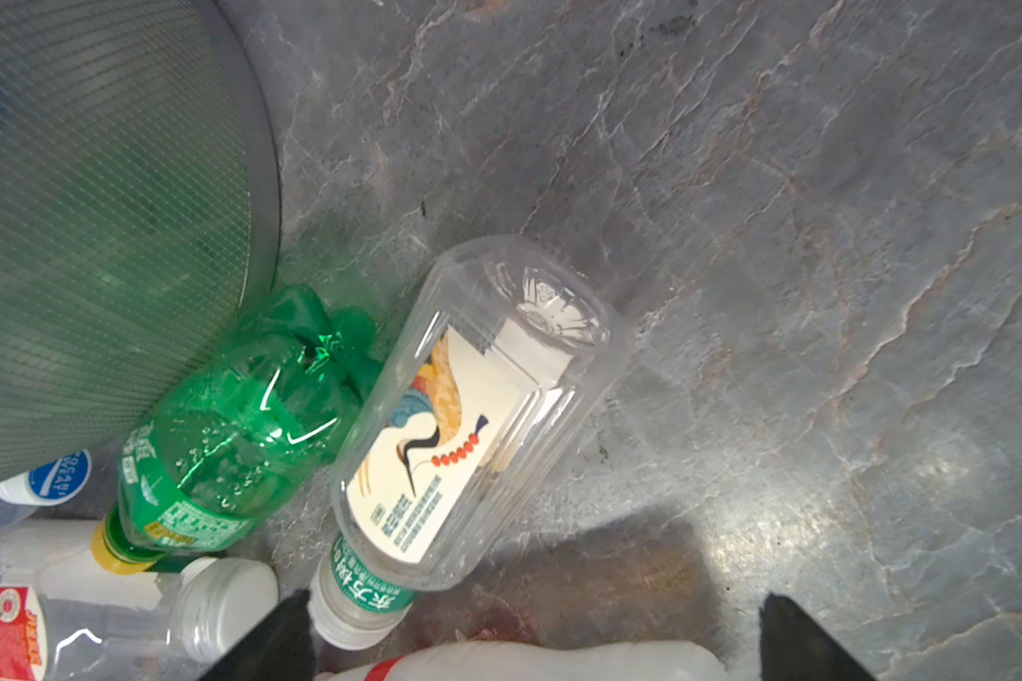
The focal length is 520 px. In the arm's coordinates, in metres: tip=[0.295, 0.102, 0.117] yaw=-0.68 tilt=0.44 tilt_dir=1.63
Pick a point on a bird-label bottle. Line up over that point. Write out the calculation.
Bird-label bottle: at (468, 421)
Where the gripper would land: (632, 438)
Gap right in the image ≈ -0.037 m
Gap up in the image ≈ 0.022 m
Image right, in the arm's axes = (cos(yaw), sin(yaw)) = (cos(-0.68), sin(-0.68)) = (0.778, -0.629)
Image up, in the arm's axes = (-sin(yaw), cos(yaw)) = (0.629, 0.778)
Move = gap right · image right + gap up · image up = -0.037 · (0.778, -0.629) + 0.022 · (0.629, 0.778) = (-0.015, 0.040) m
Target = tip + move = (0.295, 0.102) + (-0.015, 0.040) = (0.280, 0.142) m
Length of the move = √((-0.015)² + 0.040²) = 0.043 m
Lined up before the move (within 0.02 m)? 0.043 ≥ 0.02, so no
